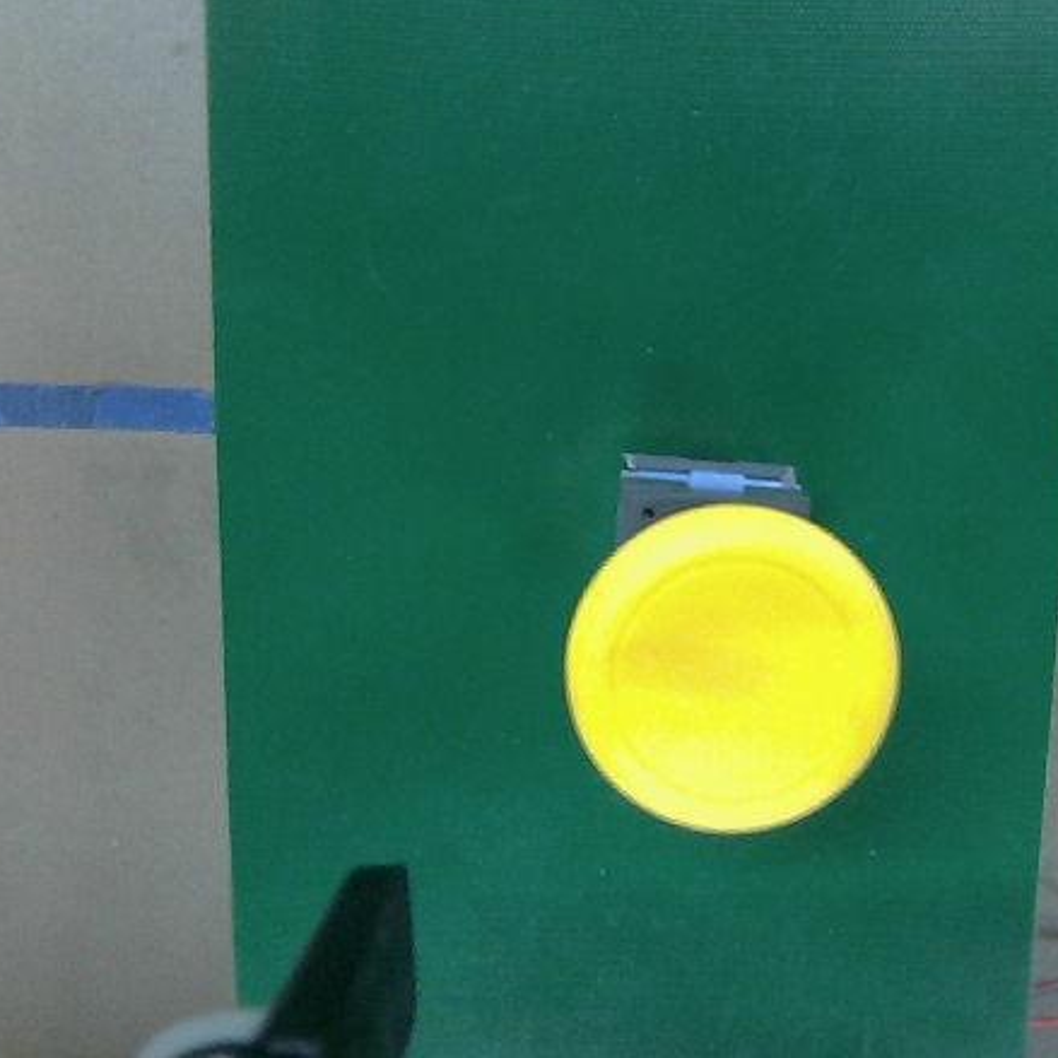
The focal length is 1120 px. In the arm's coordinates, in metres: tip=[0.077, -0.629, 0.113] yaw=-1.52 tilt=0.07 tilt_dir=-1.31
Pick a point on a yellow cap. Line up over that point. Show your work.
Yellow cap: at (729, 668)
Where the gripper would land: (710, 776)
Error right in the image ≈ -0.002 m
Error up in the image ≈ 0.032 m
Image right, in the arm's axes = (cos(yaw), sin(yaw)) = (cos(-1.52), sin(-1.52)) = (0.051, -0.999)
Image up, in the arm's axes = (-sin(yaw), cos(yaw)) = (0.999, 0.051)
Move = error right × image right + error up × image up = -0.002 × (0.051, -0.999) + 0.032 × (0.999, 0.051) = (0.032, 0.004) m
New position = tip + move = (0.077, -0.629) + (0.032, 0.004) = (0.109, -0.625) m
Length of the move = √(0.032² + 0.004²) = 0.032 m
Lined up to begin with (within 0.02 m)? 0.032 ≥ 0.02, so no
